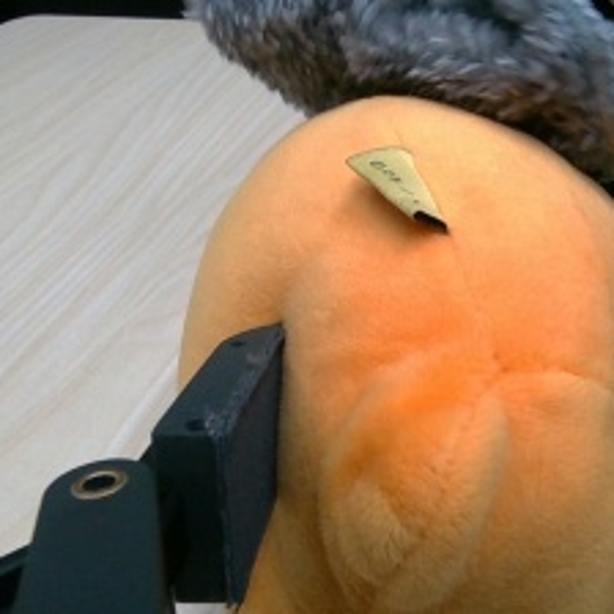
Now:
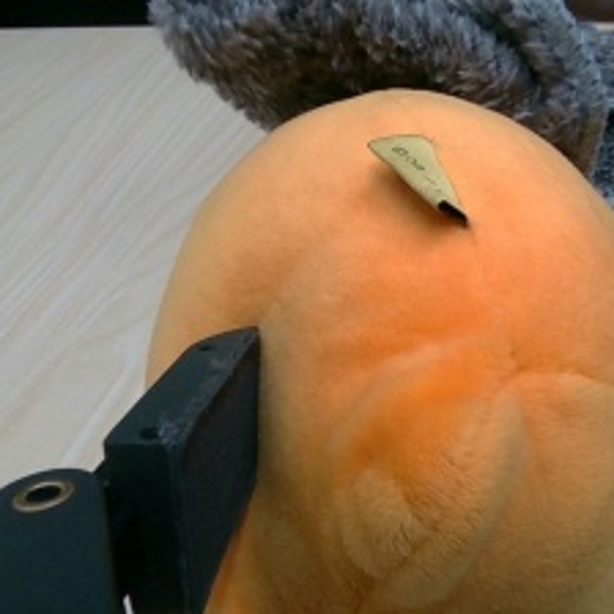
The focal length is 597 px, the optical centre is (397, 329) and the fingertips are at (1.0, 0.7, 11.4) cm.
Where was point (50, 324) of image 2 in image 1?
[109, 301]
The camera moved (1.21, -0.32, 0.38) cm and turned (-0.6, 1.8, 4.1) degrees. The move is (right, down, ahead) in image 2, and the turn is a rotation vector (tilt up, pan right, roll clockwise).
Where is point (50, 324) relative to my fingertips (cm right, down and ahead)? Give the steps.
In image 1: (109, 301)
Lens distortion: small
Corrected for the turn = (109, 301) rotated by (0.6, -1.8, -4.1) degrees = (84, 316)
Parallax in x = 84 - 50 = 34 px
Pixels from centre = 84 - 397 = -313 px
Depth = (focal length * move right - pixels from centre * move ahead) / parallax = (597 * 1.21 - (-313) * 0.38) / 34 = (722.37 - (-118.94)) / 34 = 841.31 / 34 = 24.7 cm
Right of the camera = (x - centre x) * depth / focal length = (50 - 397) * 24.7 / 597 = -14.4 cm
Down from the camera = (y - centre y) * depth / focal length = (324 - 329) * 24.7 / 597 = -0.2 cm
Offset = (right, down, depth) - fingertips = (-14.4, -0.2, 24.7) - (1.0, 0.7, 11.4) = (-15.4, -0.9, 13.3) cm
Between the fingers? no
